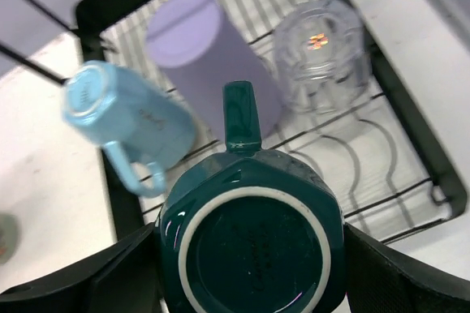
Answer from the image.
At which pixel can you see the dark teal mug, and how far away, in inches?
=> <255, 261>, 4.3 inches
